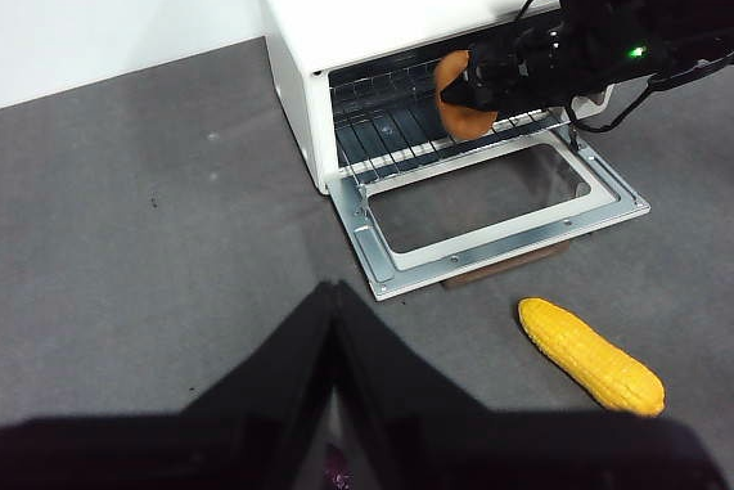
Please work out how wide the corn near 621,383 is. Round it. Tell me briefly.
Answer:
I'd estimate 4 cm.
Along the viewing direction, how far away is the corn near 621,383? Round it. Tell me briefly.
Answer:
That's 47 cm.
